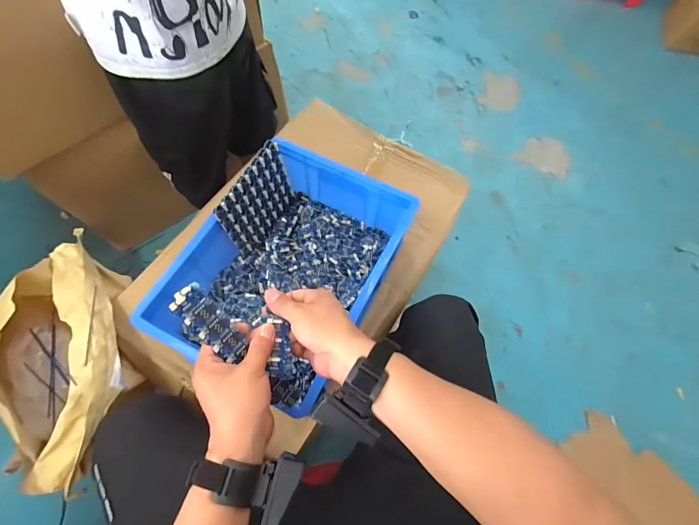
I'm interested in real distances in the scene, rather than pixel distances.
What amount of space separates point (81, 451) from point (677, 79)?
2246mm

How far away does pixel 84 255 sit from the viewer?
0.65m

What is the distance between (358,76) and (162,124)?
953mm

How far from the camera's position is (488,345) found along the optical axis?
1.08 metres

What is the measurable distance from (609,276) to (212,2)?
1.33 meters

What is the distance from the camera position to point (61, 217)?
114.4cm

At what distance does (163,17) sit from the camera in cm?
52.1

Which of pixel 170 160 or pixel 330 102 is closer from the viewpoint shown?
pixel 170 160

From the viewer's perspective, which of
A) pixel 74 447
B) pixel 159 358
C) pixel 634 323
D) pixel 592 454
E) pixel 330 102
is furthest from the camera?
pixel 330 102

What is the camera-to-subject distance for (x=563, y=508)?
265 millimetres

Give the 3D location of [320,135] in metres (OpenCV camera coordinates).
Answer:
(-0.069, -0.299, 0.828)

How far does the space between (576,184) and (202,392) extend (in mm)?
1429

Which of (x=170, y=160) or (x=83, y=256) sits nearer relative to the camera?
(x=83, y=256)

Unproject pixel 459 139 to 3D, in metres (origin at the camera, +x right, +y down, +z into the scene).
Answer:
(0.406, -0.455, 1.302)

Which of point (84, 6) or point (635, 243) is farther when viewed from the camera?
point (635, 243)

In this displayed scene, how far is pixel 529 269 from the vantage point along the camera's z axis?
44.15 inches

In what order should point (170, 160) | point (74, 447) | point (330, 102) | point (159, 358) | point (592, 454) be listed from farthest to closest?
1. point (330, 102)
2. point (592, 454)
3. point (170, 160)
4. point (159, 358)
5. point (74, 447)

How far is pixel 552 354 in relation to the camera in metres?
1.03

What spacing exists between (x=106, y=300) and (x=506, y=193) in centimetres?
115.9

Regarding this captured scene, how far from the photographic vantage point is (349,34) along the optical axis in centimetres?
151.0

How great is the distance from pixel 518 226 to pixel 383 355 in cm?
97.7

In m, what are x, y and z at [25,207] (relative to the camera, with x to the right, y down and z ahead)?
(-1.014, -0.171, 1.102)

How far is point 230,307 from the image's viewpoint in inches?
24.66
